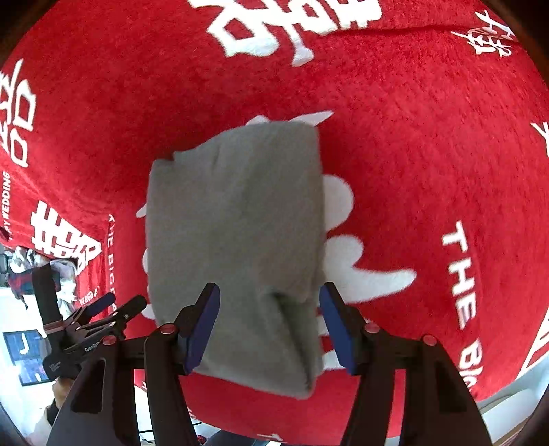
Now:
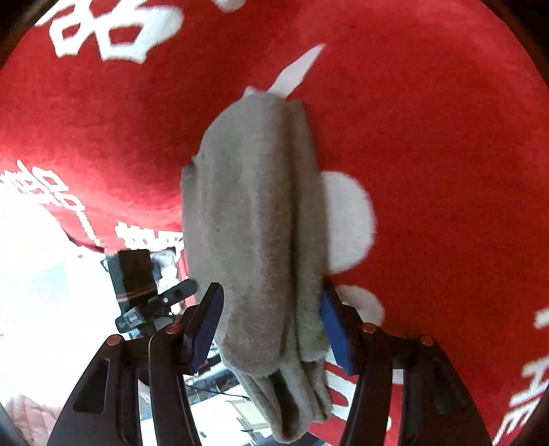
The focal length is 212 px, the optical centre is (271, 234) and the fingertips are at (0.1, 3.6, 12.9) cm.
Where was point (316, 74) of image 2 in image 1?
[326, 127]
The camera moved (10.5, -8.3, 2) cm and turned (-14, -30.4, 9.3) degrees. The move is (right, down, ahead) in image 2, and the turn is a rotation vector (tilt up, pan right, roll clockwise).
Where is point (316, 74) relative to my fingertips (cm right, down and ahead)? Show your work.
Same point in image 1: (326, 127)
Lens distortion: large, but it mostly cancels out here
Corrected for the turn = (326, 127) rotated by (14, 30.4, -9.3) degrees = (478, -39)
Disparity in x = 478 − 316 = 162 px
Pixels from centre = 478 − 271 = 207 px
Depth = (focal length × move right − pixels from centre × move ahead) / disparity = (212 × 10.5 − 207 × 2) / 162 = (2226 − 414) / 162 = 1812 / 162 = 11.2 cm
Right of the camera ≈ 3.0 cm
Down from the camera ≈ -11.0 cm
From the fingertips = (right, down, depth) − fingertips = (3.0, -11.0, 11.2) − (0.1, 3.6, 12.9) = (2.9, -14.6, -1.7) cm
Between the fingers? no
